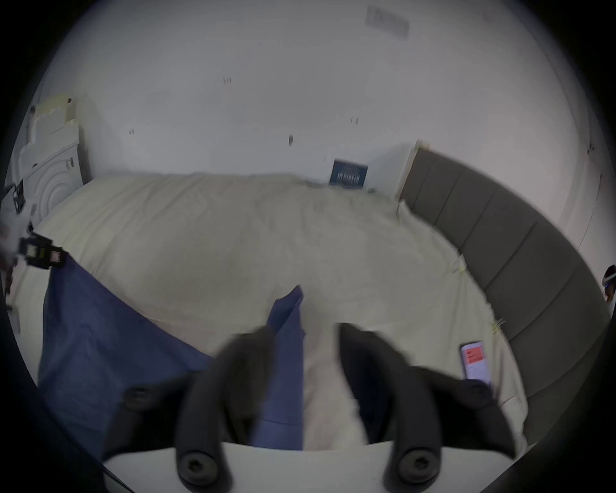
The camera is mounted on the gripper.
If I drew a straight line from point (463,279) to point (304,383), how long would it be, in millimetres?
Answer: 449
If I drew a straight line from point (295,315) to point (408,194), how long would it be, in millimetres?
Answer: 743
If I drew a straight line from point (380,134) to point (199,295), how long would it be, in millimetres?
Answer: 930
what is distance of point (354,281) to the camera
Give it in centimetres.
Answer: 33.5
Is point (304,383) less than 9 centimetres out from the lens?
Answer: No.
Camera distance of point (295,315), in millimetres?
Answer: 257
